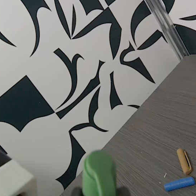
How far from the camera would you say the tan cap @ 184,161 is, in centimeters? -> 49.9 cm
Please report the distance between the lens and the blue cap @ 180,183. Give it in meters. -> 0.469 m
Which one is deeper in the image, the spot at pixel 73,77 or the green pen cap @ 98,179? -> The spot at pixel 73,77
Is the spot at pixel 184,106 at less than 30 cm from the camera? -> Nope
